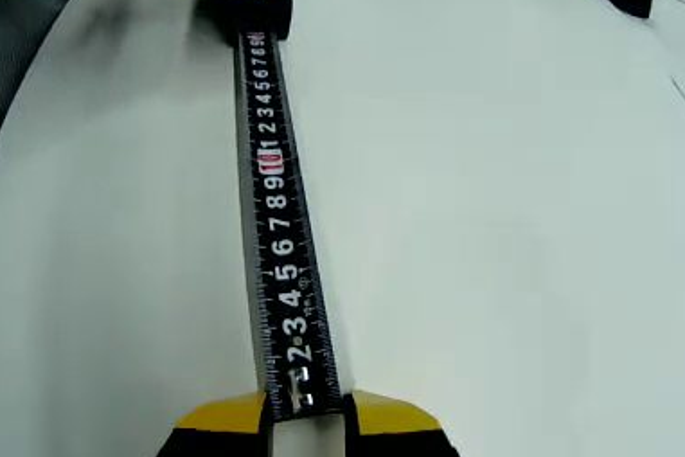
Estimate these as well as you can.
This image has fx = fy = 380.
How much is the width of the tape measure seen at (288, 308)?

2.5cm

